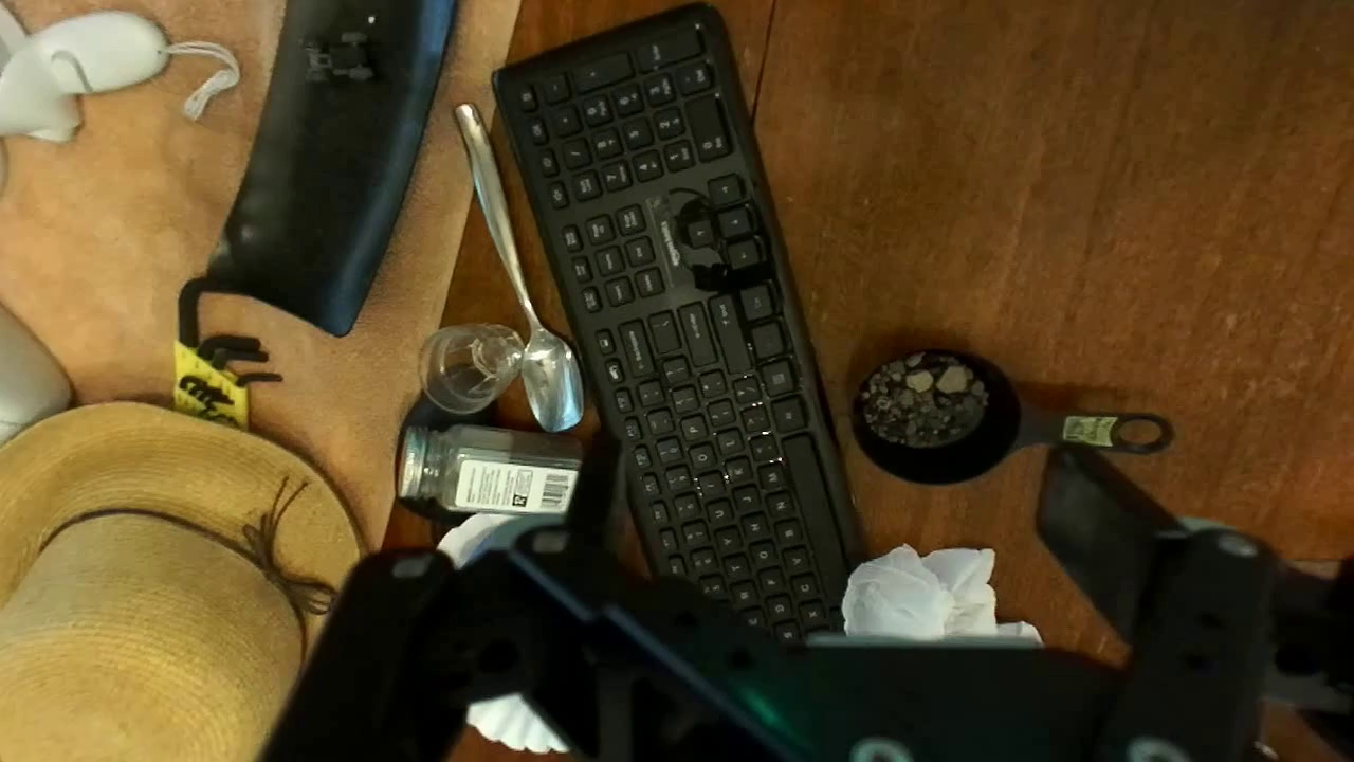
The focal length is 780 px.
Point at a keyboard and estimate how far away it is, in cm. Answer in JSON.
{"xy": [622, 109], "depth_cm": 44.9}
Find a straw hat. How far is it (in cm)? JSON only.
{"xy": [181, 541], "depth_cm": 49.4}
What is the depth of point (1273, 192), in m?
0.420
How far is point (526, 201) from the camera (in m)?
0.488
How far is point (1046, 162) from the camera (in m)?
0.435
